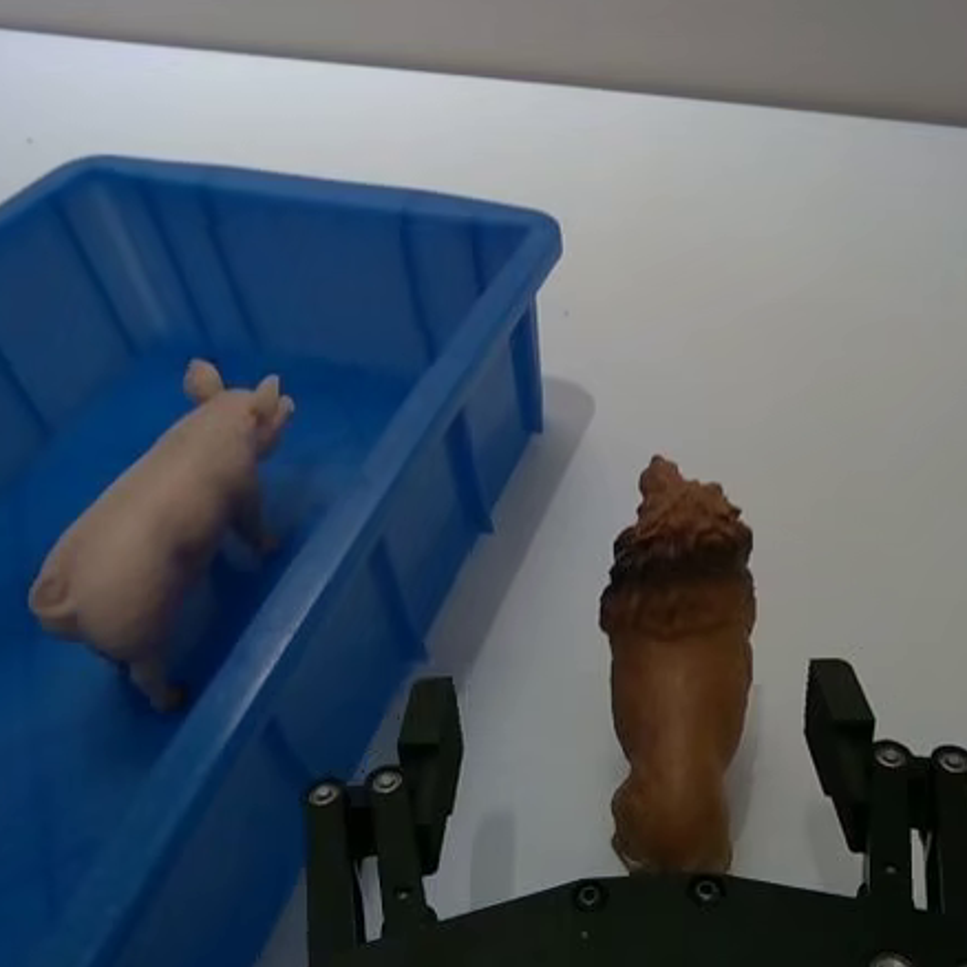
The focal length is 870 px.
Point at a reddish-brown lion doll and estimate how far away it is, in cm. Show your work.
Pixel: (678, 639)
Opposite edges: (610, 663), (751, 663)
Size in pixels = 751 − 610 = 141 px
Real size ≈ 3.0 cm
Depth = focal length × real size / size in pixels = 870 × 3.0 / 141 = 18.5 cm
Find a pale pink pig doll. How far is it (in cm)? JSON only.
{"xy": [160, 528], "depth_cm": 20.9}
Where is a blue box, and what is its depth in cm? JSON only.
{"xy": [458, 429], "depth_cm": 22.6}
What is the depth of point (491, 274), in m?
0.275
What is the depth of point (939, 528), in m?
0.271
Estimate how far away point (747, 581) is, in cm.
18.4
